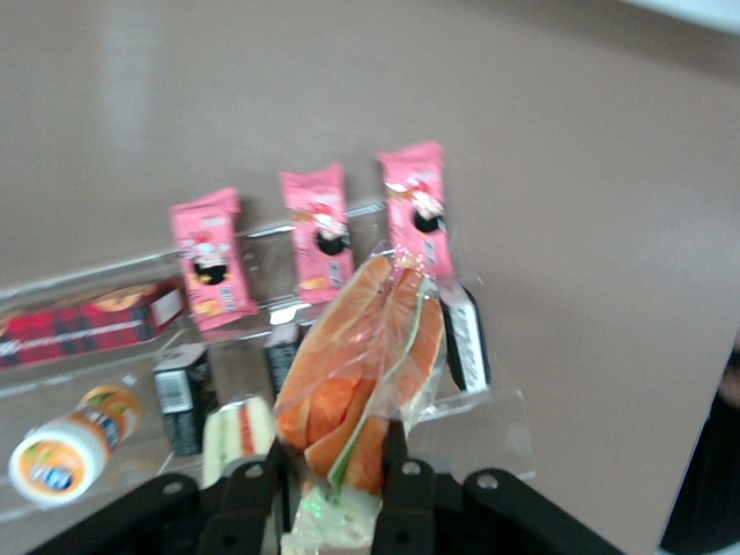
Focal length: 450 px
<question>Can you estimate how far the sandwich at (364, 370) is from pixel (497, 204)? Answer in cm. Digits only.</question>
<answer>36.7</answer>
<question>Can you estimate how far pixel (653, 392) is from pixel (322, 502)? Answer in cm. Digits only.</question>
<answer>52.4</answer>
<question>Can you estimate how far pixel (120, 84) is from pixel (121, 245)? Answer in cm. Digits only.</question>
<answer>15.6</answer>
<question>Can you estimate how far pixel (567, 69) is from pixel (200, 204)? Answer in cm. Digits only.</question>
<answer>38.5</answer>
<question>Tell me how far into the scene the sandwich at (364, 370) sits, measured from the camera. Answer in cm. Digits only.</question>
<answer>14.5</answer>
